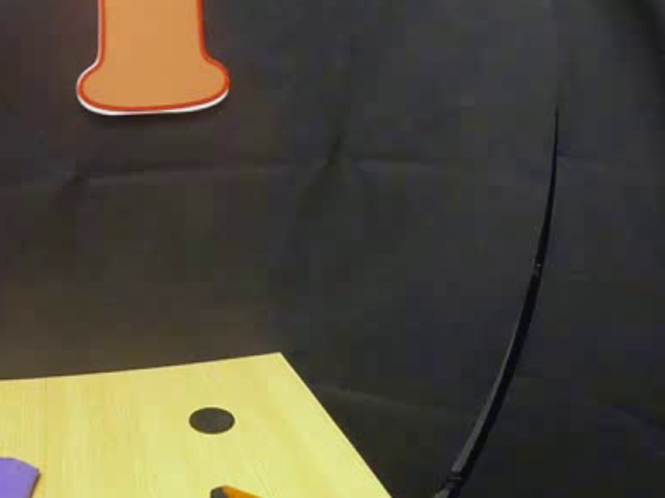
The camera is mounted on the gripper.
Operator: How far away from the viewer does the black booth wall at pixel 322,237 sit?
Robot: Around 68.6 centimetres.
Operator: Which lies at a shorter distance from the camera: the pale wooden table at pixel 117,443 or the point at 452,476?
Robot: The pale wooden table at pixel 117,443.
Operator: Find the distance between the point at 487,359 and the camera.
Robot: Around 81.0 centimetres.
Operator: i need the depth for the point at 148,129
Robot: Around 52.6 centimetres.
Operator: Please tell me the depth of the point at 133,356 as seen from the camera.
Robot: Around 65.4 centimetres.
Operator: What's the 3D distance the point at 170,285 to the point at 487,359?
Robot: Around 49.2 centimetres.
Operator: I want to know how far the black booth wall at pixel 322,237 is from the pale wooden table at pixel 117,443.
Robot: Around 36.1 centimetres.
Operator: Would you say the point at 66,376 sits under 30 centimetres away from the camera?
Robot: No.
